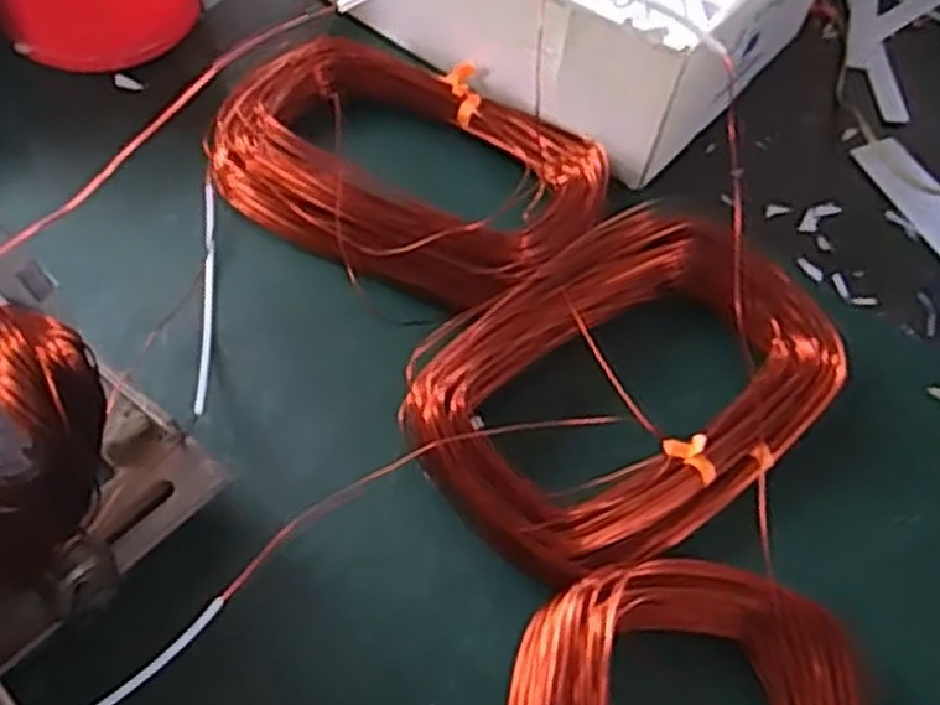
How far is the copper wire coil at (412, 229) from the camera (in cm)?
44.4
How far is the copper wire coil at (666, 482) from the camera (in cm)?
39.4
